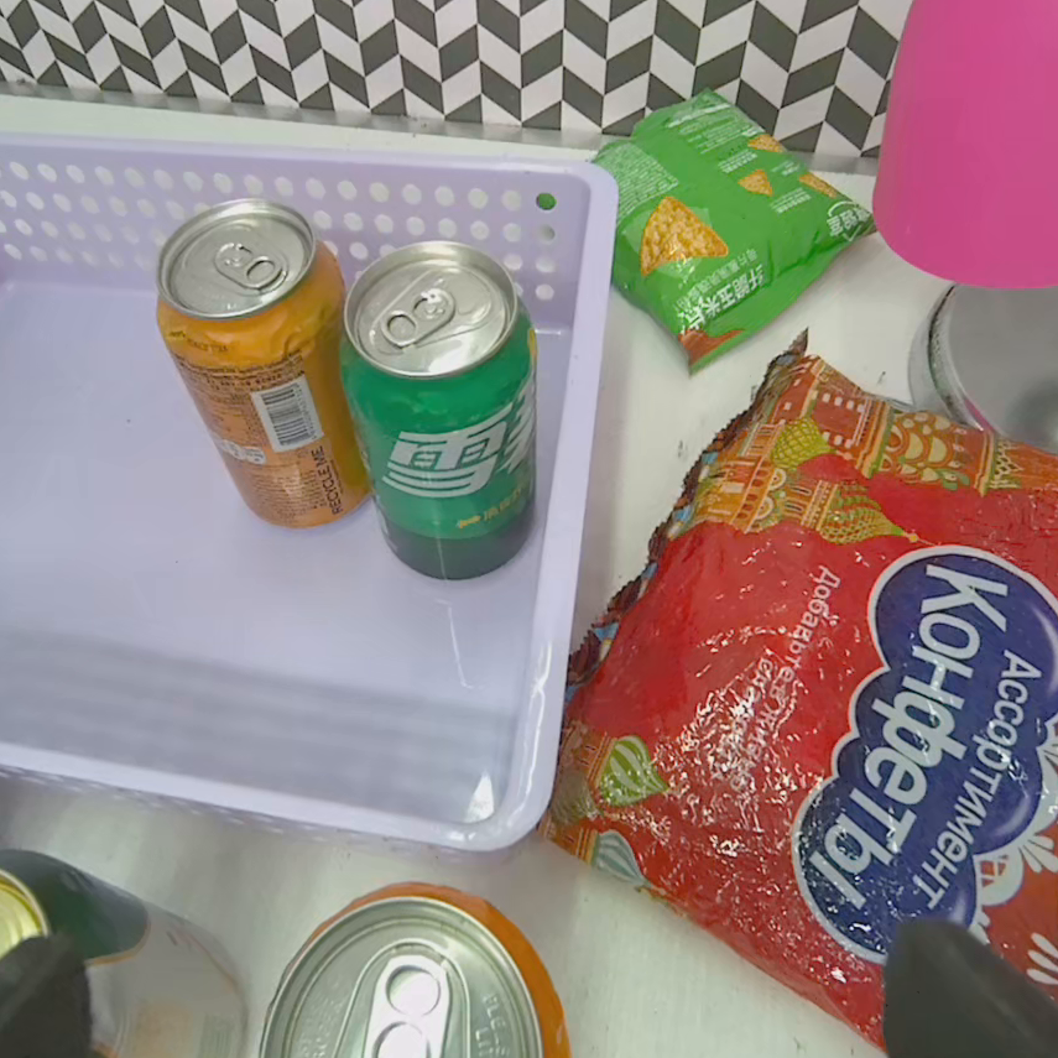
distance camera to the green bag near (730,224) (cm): 39.7
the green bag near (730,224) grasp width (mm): 117
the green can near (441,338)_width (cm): 6.2
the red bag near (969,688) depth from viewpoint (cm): 25.5
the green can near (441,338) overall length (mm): 120
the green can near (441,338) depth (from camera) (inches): 10.0
